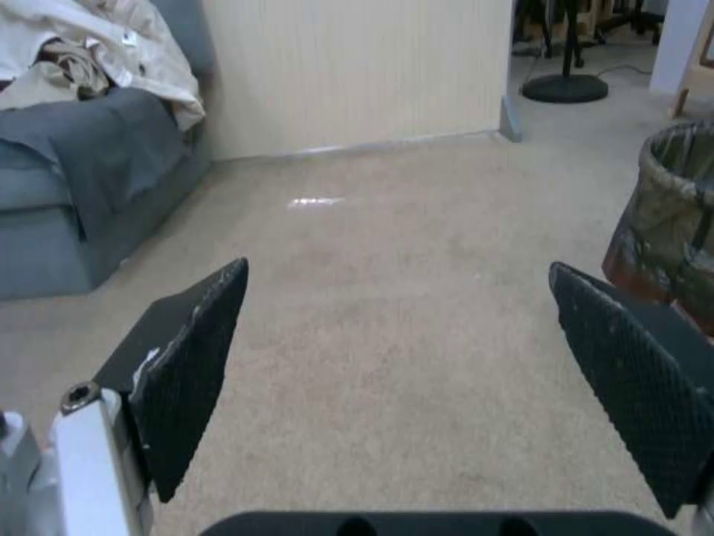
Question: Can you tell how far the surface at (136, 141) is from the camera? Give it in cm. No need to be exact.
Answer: 94 cm

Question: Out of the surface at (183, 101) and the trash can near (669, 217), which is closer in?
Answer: the trash can near (669, 217)

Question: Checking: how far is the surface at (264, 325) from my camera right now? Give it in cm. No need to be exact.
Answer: 70 cm

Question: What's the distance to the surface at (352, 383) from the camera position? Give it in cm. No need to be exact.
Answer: 57 cm

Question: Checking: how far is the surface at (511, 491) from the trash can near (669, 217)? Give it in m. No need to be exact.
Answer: 0.29 m

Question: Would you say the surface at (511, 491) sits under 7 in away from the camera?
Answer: no

